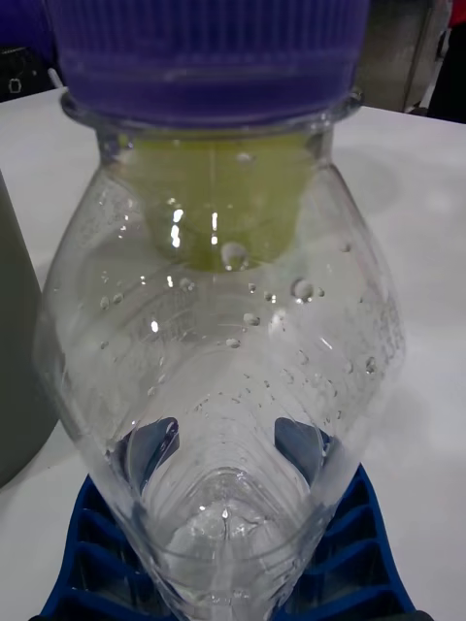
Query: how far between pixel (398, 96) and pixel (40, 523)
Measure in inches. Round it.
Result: 151
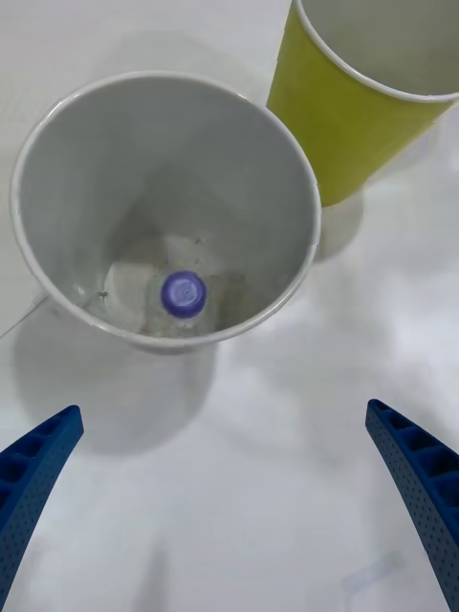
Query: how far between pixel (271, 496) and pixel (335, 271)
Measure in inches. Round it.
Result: 12
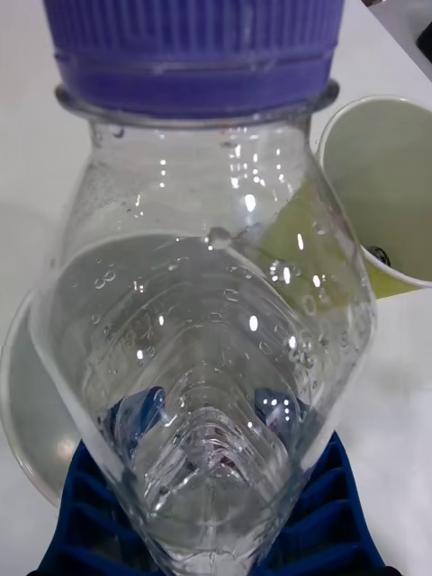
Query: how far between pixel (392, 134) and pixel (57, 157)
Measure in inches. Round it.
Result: 17
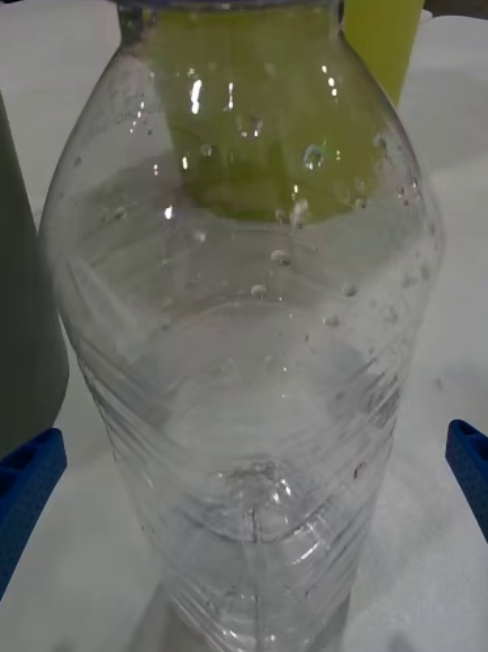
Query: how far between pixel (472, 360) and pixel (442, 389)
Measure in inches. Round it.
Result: 1
